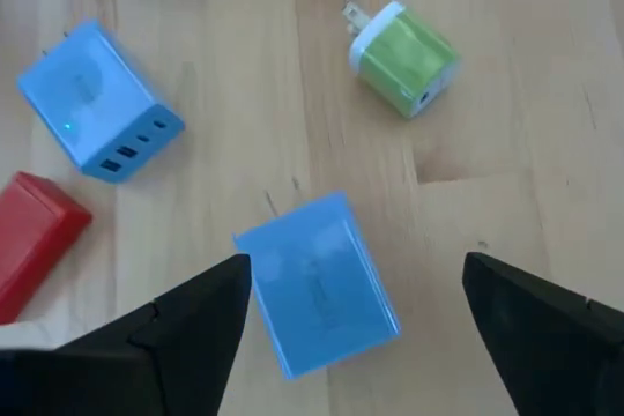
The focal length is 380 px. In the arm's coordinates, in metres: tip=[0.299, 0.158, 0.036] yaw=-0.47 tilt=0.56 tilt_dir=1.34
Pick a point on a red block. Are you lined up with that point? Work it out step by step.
Red block: at (16, 246)
Spot straight below the gripper: (366, 272)
Gap right in the image: about -0.154 m
Gap up in the image: about 0.012 m
Image right, in the arm's axes = (cos(yaw), sin(yaw)) = (cos(-0.47), sin(-0.47)) = (0.892, -0.453)
Image up, in the arm's axes = (-sin(yaw), cos(yaw)) = (0.453, 0.892)
Move = gap right * image right + gap up * image up = -0.154 * (0.892, -0.453) + 0.012 * (0.453, 0.892) = (-0.132, 0.080) m
New position = tip + move = (0.299, 0.158) + (-0.132, 0.080) = (0.167, 0.238) m
Length of the move = sqrt((-0.132)^2 + 0.080^2) = 0.154 m
Lined up (within 0.02 m)? 0.154 >= 0.02, so no
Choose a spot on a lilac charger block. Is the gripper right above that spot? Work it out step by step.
Lilac charger block: at (318, 284)
Spot straight below the gripper: (366, 272)
Gap right in the image: about -0.017 m
Gap up in the image: about -0.004 m
Image right, in the arm's axes = (cos(yaw), sin(yaw)) = (cos(-0.47), sin(-0.47)) = (0.892, -0.453)
Image up, in the arm's axes = (-sin(yaw), cos(yaw)) = (0.453, 0.892)
Move = gap right * image right + gap up * image up = -0.017 * (0.892, -0.453) + (-0.004) * (0.453, 0.892) = (-0.017, 0.004) m
New position = tip + move = (0.299, 0.158) + (-0.017, 0.004) = (0.282, 0.162) m
Length of the move = sqrt((-0.017)^2 + 0.004^2) = 0.017 m
Lined up (within 0.02 m)? 0.017 < 0.02, so yes
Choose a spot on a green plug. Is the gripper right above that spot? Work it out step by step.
Green plug: at (403, 58)
Spot straight below the gripper: (366, 272)
Gap right in the image: about 0.016 m
Gap up in the image: about 0.081 m
Image right, in the arm's axes = (cos(yaw), sin(yaw)) = (cos(-0.47), sin(-0.47)) = (0.892, -0.453)
Image up, in the arm's axes = (-sin(yaw), cos(yaw)) = (0.453, 0.892)
Move = gap right * image right + gap up * image up = 0.016 * (0.892, -0.453) + 0.081 * (0.453, 0.892) = (0.051, 0.065) m
New position = tip + move = (0.299, 0.158) + (0.051, 0.065) = (0.350, 0.223) m
Length of the move = sqrt(0.051^2 + 0.065^2) = 0.083 m
Lined up (within 0.02 m)? 0.083 >= 0.02, so no
